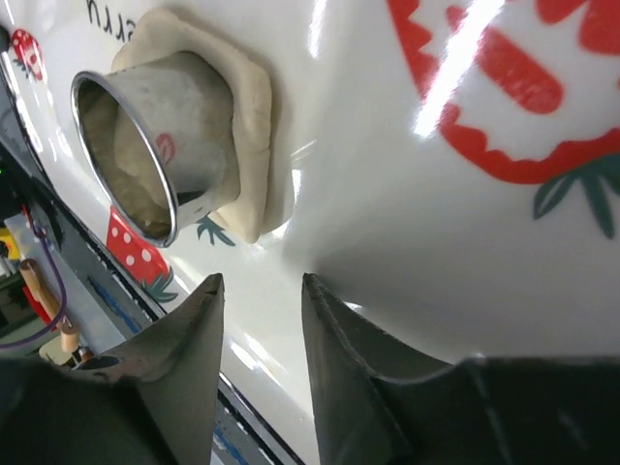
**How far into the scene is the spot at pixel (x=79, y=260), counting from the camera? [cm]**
42.8 centimetres.

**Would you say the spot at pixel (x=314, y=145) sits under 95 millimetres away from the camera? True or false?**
False.

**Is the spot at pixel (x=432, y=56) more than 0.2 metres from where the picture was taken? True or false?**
False.

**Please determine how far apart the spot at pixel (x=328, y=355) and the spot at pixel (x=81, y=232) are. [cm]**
38.0 centimetres.

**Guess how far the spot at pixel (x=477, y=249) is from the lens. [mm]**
100 millimetres.

